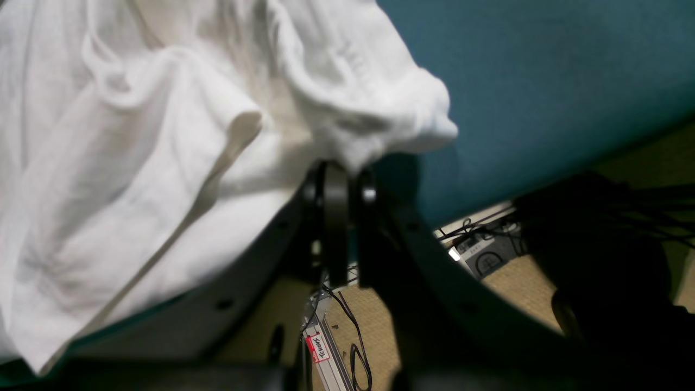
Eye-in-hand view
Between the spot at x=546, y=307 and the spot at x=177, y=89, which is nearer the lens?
The closer one is the spot at x=177, y=89.
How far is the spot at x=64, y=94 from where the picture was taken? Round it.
About 0.15 m.
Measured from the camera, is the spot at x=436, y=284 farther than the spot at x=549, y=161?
No
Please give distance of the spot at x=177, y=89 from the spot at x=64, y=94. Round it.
Somewhere around 0.06 m.
